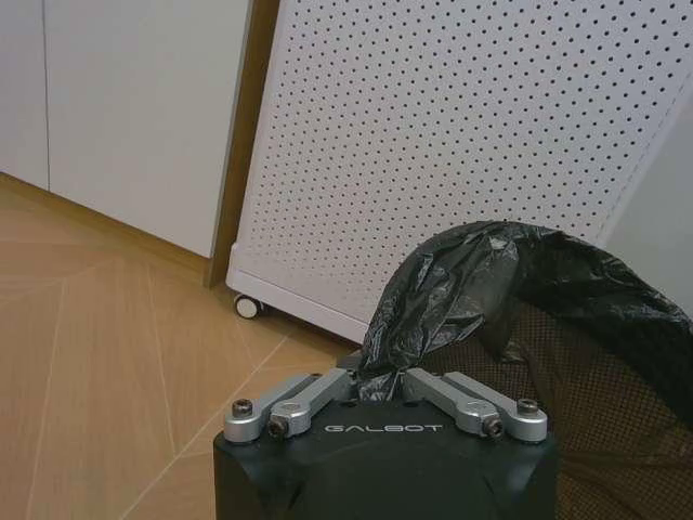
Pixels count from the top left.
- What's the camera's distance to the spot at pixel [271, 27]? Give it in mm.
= 675
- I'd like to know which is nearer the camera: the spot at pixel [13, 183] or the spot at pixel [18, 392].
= spot at pixel [18, 392]
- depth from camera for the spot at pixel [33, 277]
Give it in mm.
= 749
